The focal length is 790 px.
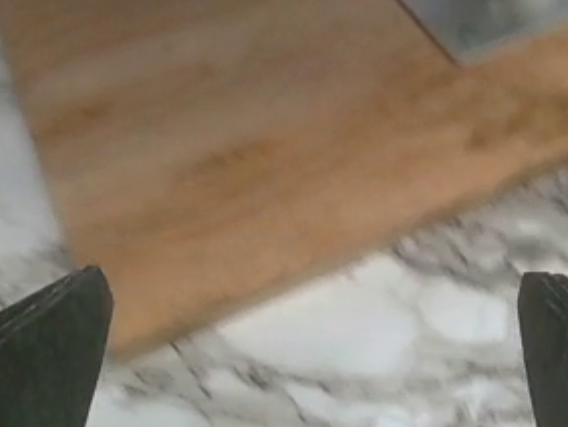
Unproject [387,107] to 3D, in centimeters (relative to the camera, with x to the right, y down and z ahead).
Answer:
(4.2, -4.3, 31.7)

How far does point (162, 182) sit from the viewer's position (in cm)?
30.7

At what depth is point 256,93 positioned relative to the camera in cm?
32.9

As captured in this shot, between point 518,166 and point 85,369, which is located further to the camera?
point 518,166

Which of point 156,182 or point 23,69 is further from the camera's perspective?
point 23,69

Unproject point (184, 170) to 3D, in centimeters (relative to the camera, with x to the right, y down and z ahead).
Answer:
(-3.8, -1.7, 30.9)

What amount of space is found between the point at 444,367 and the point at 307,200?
0.079 meters

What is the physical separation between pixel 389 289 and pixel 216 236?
0.065 meters

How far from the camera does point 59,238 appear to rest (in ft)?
1.023

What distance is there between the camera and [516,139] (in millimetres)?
301

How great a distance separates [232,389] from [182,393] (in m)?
0.017

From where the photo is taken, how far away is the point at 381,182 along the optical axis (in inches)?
11.66

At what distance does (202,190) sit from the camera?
302 millimetres

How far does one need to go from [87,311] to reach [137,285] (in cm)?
14.2

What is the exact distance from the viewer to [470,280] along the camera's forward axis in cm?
28.0

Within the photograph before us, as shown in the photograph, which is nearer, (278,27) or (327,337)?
(327,337)

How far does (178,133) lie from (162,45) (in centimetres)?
5.5

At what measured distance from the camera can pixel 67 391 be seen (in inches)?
5.13

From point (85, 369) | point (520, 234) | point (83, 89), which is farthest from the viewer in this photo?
point (83, 89)

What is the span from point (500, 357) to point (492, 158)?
0.079 metres

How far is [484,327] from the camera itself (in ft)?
0.882

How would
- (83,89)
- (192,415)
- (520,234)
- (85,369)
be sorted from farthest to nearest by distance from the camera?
(83,89)
(520,234)
(192,415)
(85,369)

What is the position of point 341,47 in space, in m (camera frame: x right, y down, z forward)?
(0.025, -0.072, 0.340)
